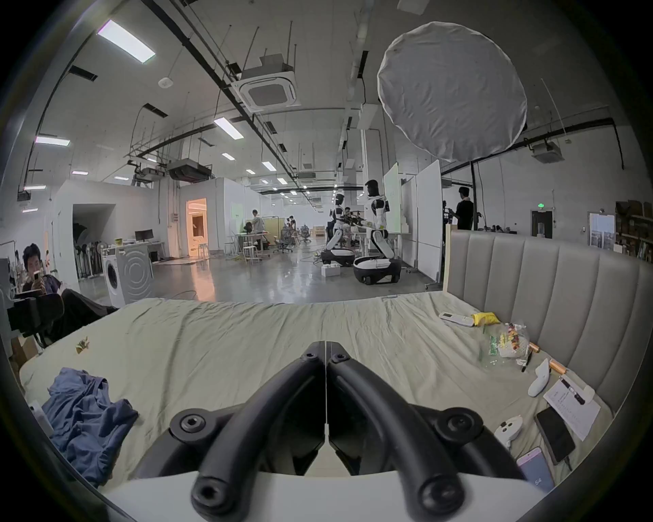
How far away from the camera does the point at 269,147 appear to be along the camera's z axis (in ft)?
17.809

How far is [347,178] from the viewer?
23.527 feet

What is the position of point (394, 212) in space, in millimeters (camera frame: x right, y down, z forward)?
(1369, -991, 3694)

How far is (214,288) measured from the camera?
2941 millimetres

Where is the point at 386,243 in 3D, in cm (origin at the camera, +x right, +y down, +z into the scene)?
(90.2, -27.2, 284.5)

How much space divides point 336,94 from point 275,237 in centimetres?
514.0

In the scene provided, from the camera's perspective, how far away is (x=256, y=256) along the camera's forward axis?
5313 millimetres

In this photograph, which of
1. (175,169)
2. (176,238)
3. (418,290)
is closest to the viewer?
(418,290)

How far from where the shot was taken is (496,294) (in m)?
0.580

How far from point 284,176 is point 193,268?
498.5cm

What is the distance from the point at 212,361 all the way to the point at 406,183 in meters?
4.196

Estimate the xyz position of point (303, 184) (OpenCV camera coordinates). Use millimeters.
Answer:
(-954, -3094, 7371)

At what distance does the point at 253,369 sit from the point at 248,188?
8083 millimetres

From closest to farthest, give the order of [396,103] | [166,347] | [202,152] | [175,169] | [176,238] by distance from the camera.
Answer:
[166,347], [396,103], [175,169], [202,152], [176,238]

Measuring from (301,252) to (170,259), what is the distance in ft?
16.656

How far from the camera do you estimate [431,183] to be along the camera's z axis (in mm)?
2438

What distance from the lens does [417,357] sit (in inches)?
19.02

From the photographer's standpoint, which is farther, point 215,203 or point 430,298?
point 215,203

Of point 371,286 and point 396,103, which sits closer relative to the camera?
point 396,103

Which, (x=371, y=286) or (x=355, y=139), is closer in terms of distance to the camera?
(x=371, y=286)

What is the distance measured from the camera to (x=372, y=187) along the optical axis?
2.760 metres

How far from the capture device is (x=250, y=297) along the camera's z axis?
2566mm

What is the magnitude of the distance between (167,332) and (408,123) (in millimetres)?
1604
